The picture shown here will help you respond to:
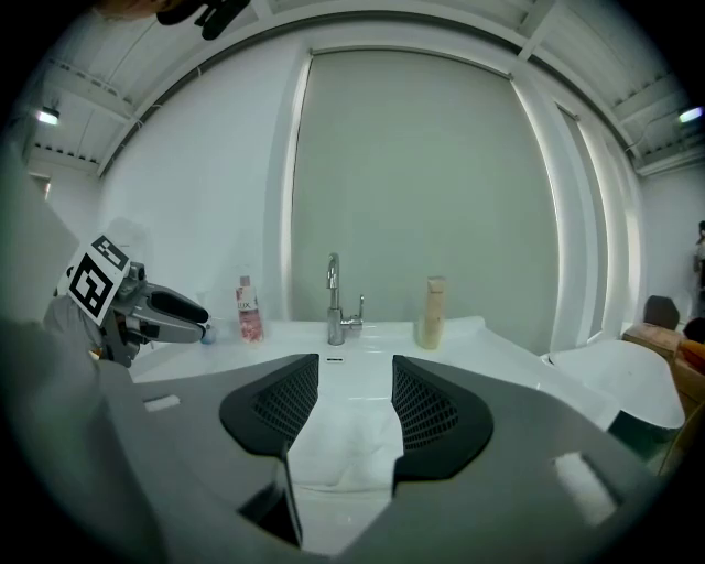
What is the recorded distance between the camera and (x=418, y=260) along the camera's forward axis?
2.124 feet

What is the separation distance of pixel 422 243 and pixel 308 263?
0.472m

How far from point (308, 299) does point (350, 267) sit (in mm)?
222

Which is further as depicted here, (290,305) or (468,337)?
(290,305)

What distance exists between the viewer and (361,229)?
0.651 meters

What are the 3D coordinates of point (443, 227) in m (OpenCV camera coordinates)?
(0.366, -0.194, 0.634)

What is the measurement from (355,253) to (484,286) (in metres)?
0.598

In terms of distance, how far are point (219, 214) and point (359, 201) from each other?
0.572m

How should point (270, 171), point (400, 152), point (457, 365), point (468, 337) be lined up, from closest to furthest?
point (457, 365) → point (468, 337) → point (270, 171) → point (400, 152)

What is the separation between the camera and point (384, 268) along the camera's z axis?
656 mm

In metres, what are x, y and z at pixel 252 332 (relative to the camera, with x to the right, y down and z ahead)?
(-0.321, 0.182, 0.453)

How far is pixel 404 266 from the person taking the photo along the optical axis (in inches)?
25.64

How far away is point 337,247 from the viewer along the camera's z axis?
0.660 meters

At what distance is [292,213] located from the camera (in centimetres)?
66.2

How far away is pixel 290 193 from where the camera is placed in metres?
0.650

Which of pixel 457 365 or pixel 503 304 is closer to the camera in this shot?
pixel 457 365

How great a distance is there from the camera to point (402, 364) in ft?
0.282
